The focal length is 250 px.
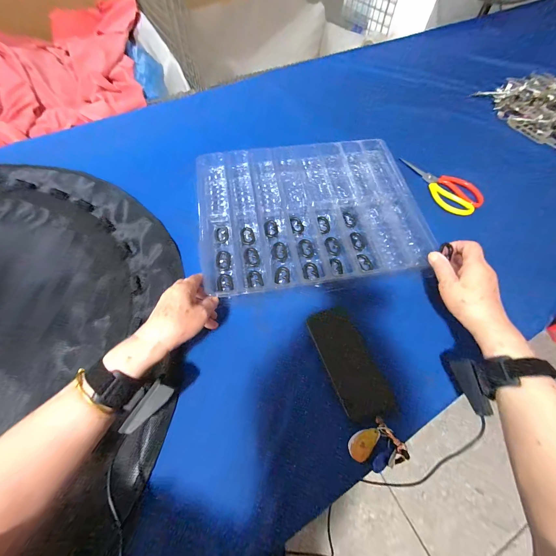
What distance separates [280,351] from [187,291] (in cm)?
17.4

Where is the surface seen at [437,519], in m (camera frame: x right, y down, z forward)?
(0.534, 0.804, 0.843)

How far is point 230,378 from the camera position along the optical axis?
39.3 centimetres

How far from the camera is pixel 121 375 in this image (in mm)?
280

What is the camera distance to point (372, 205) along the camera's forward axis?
21.01 inches

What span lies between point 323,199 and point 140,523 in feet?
1.865

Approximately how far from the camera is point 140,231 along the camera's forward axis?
1.719 feet

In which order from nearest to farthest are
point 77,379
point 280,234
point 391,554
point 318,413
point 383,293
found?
point 77,379
point 318,413
point 383,293
point 280,234
point 391,554

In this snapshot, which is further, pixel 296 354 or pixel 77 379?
pixel 296 354

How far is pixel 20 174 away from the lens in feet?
1.985

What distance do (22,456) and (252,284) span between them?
0.327 meters

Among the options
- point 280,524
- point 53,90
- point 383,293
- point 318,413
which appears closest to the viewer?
point 280,524

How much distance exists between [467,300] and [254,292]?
1.026ft

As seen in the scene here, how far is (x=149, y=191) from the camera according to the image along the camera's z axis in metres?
0.883

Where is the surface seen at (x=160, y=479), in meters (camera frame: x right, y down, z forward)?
(-0.149, 0.255, 0.320)

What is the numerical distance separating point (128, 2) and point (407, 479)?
9.522ft

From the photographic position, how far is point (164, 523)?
0.291m

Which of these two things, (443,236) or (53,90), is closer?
(443,236)

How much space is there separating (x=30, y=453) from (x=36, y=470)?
0.017 m

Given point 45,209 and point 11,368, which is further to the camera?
point 45,209

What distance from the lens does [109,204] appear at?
580mm

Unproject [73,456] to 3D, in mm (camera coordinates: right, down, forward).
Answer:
(-210, 183, 260)

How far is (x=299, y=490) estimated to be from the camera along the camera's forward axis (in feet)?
1.071
